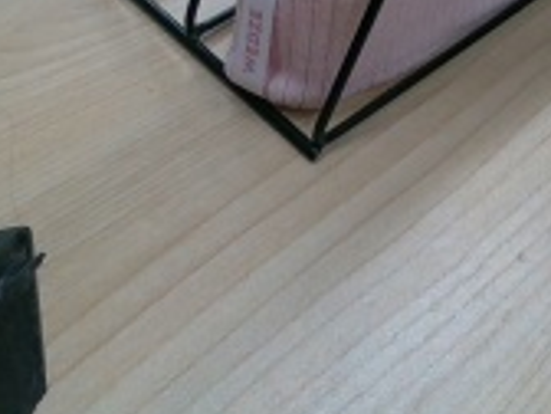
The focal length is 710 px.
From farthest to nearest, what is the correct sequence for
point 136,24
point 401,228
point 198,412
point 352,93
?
point 136,24
point 352,93
point 401,228
point 198,412

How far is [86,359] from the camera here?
0.579 ft

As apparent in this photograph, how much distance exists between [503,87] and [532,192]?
0.040 metres

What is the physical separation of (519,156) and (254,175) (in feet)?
0.257

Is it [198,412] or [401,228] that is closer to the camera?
[198,412]

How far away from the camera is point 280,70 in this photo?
0.670ft

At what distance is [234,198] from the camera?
8.00 inches

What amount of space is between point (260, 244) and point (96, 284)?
45mm

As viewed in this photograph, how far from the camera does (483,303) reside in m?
0.184

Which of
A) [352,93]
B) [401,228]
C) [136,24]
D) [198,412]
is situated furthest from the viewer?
[136,24]

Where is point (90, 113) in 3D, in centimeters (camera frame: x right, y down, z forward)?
(-5.8, -2.9, 22.2)

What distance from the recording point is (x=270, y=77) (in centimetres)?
20.6

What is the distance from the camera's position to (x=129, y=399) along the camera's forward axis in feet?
0.561

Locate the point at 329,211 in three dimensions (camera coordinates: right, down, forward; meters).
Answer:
(0.015, 0.001, 0.201)

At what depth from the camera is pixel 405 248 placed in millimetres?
194

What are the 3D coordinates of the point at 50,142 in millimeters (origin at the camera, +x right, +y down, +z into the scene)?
(-69, -20, 216)

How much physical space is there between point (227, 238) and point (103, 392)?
0.173 feet

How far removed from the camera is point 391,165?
21.0 centimetres

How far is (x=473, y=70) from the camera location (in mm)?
231

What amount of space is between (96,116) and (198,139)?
0.034 m

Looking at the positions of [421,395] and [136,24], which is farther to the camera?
[136,24]

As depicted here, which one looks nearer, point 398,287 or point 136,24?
point 398,287

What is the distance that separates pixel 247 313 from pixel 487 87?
107 millimetres
